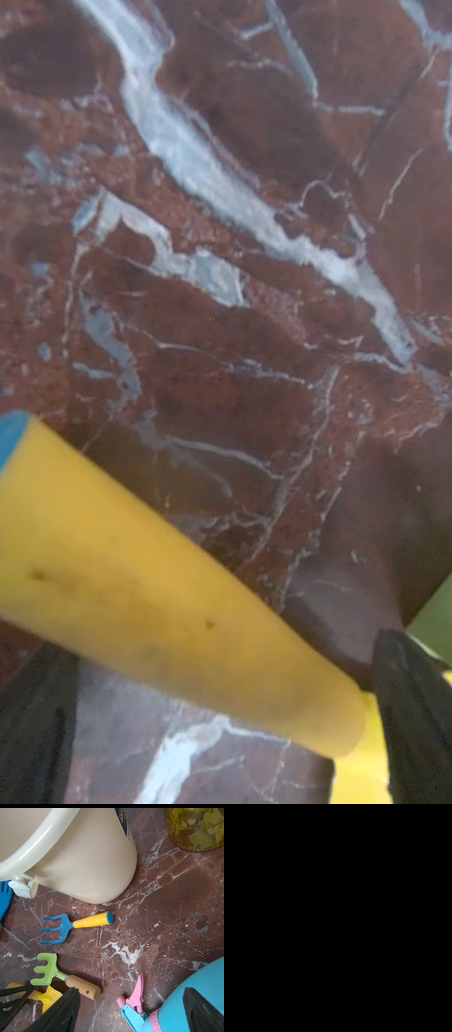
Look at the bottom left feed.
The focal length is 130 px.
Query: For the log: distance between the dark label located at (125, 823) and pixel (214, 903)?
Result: About 185 mm.
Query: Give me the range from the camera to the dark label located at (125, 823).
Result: Maybe 191 mm.
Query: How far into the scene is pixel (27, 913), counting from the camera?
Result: It's 458 mm away.
